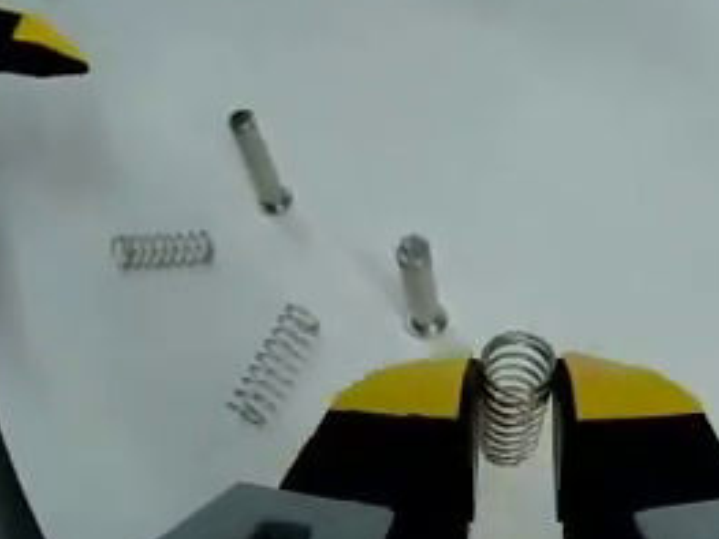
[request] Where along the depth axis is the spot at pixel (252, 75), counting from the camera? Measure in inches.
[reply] Looks like 13.6 in.
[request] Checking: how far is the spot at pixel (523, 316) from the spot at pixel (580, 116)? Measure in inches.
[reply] I get 4.9 in.
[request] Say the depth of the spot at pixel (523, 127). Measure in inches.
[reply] Somewhere near 11.5 in.
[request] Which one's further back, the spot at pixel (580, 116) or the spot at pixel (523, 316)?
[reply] The spot at pixel (580, 116), I'd say.
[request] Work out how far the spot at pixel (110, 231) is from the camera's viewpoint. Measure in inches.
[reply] Depth: 11.7 in.
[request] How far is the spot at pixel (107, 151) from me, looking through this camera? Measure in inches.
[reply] 13.0 in or so.
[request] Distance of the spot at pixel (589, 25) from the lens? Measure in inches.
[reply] Roughly 12.9 in from the viewpoint.
